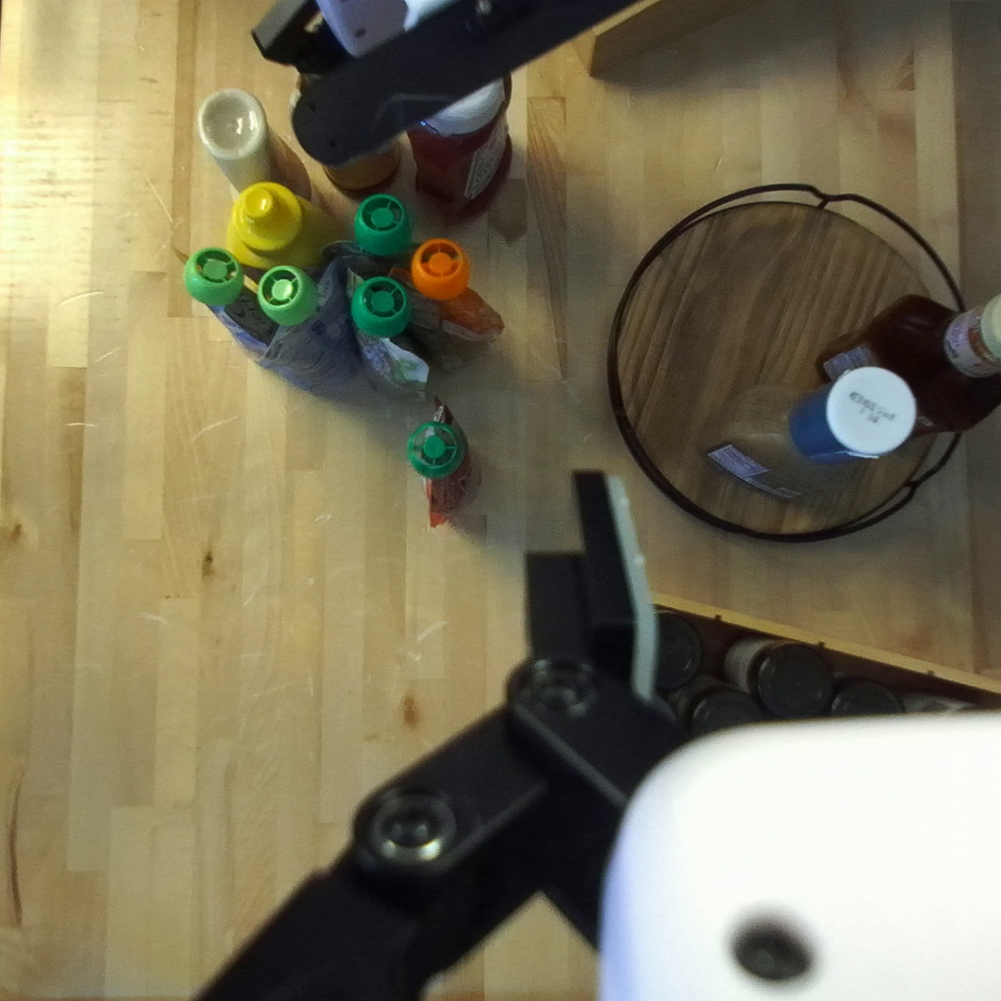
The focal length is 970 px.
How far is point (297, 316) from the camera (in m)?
0.546
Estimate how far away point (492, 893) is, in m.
0.110
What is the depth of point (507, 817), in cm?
10.6
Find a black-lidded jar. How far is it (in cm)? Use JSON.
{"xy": [681, 644], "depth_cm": 59.2}
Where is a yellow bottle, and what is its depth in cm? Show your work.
Location: (280, 231)
Edge pixels: (233, 205), (322, 262)
Apparent span = sqrt((322 - 233)^2 + (262 - 205)^2) = 106 px
Real span ≈ 5.9 cm
Distance = focal length * real span / apparent span = 970 * 5.9 / 106 = 54.0 cm
